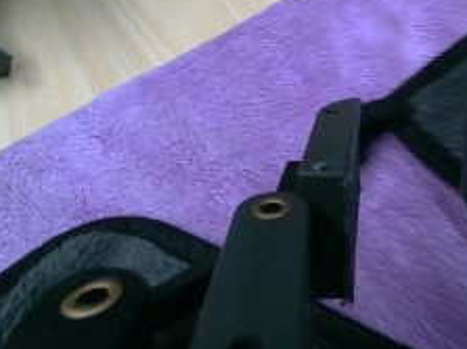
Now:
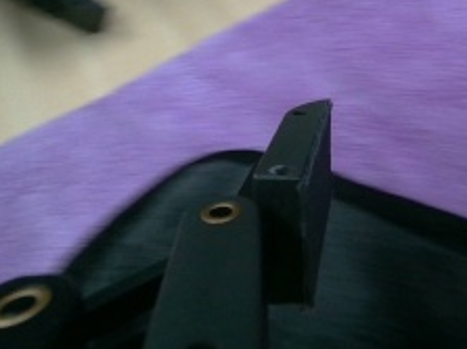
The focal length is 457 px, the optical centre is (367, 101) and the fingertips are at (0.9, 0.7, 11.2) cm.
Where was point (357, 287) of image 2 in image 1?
out of view
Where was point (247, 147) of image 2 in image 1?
[134, 213]
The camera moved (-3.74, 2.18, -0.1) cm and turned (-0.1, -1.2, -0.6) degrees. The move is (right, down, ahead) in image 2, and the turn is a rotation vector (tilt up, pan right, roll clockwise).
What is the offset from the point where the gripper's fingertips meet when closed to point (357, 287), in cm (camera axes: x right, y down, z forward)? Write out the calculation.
In image 1: out of view, so can't triangulate
Depth ≈ 11.6 cm
Right of the camera = (x - centre x) * depth / focal length = (357 - 367) * 11.6 / 457 = -0.3 cm
Down from the camera = (y - centre y) * depth / focal length = (287 - 101) * 11.6 / 457 = 4.7 cm
Offset = (right, down, depth) - fingertips = (-0.3, 4.7, 11.6) - (0.9, 0.7, 11.2) = (-1.2, 4.0, 0.4) cm
Would closing now pinch that exact spot? no
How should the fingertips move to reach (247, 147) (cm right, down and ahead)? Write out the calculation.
In image 1: (134, 213)
Lens distortion: small
Corrected for the turn = (134, 213) rotated by (0.1, 1.2, 0.6) degrees = (145, 209)
Disparity in x = 145 - 247 = -102 px
Pixels from centre = 145 - 367 = -222 px
Depth = (focal length * move right - pixels from centre * move ahead) / disparity = (457 * (-3.74) - (-222) * (-0.1)) / (-102) = (-1709.18 - 22.2) / (-102) = -1731.38 / (-102) = 17.0 cm
Right of the camera = (x - centre x) * depth / focal length = (247 - 367) * 17.0 / 457 = -4.5 cm
Down from the camera = (y - centre y) * depth / focal length = (147 - 101) * 17.0 / 457 = 1.7 cm
Offset = (right, down, depth) - fingertips = (-4.5, 1.7, 17.0) - (0.9, 0.7, 11.2) = (-5.4, 1.0, 5.8) cm
Would closing now pinch that exact spot? no
